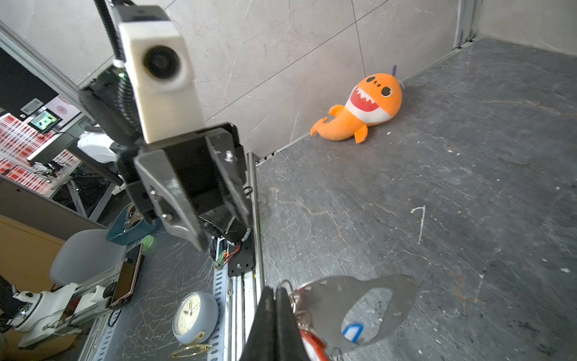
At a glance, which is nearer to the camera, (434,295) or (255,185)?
(434,295)

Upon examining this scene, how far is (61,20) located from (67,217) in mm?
2824

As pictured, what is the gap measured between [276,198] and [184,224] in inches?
16.95

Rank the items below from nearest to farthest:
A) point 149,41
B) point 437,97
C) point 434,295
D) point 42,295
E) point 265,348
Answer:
point 265,348, point 149,41, point 434,295, point 437,97, point 42,295

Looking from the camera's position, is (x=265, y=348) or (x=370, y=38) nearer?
(x=265, y=348)

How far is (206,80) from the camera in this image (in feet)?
1.92

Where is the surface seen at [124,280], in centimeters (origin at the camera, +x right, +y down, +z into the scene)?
(-45.7, 28.2, 61.2)

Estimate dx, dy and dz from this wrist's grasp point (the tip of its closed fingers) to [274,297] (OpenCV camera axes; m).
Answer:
(0.001, -0.006, -0.012)

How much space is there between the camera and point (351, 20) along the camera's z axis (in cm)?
54.1

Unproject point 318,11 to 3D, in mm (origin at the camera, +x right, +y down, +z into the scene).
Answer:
(111, -407, 520)

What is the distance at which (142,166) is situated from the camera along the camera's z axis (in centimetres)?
14.0

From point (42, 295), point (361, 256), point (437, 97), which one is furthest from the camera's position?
point (42, 295)

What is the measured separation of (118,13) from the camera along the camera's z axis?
11.9 cm

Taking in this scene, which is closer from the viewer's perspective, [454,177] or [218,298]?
[454,177]

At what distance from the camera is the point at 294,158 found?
0.61 m

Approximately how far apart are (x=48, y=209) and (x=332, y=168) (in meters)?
3.22

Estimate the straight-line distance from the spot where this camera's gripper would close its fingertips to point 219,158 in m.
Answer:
0.10

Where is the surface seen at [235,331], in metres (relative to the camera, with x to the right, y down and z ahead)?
(-0.076, 0.271, 0.389)

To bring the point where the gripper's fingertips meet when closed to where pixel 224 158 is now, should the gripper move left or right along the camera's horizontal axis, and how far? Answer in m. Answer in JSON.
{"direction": "left", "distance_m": 0.038}

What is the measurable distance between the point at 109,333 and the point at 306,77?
874 mm

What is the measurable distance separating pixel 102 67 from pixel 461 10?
97.2cm

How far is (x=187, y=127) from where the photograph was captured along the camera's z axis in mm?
177

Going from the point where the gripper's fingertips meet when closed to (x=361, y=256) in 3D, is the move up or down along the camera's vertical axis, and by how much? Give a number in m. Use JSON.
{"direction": "down", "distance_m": 0.075}

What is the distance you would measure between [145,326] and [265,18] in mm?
783

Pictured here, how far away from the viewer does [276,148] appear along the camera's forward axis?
0.76 m

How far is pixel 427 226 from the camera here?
33.7 centimetres

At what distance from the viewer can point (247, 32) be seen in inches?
20.80
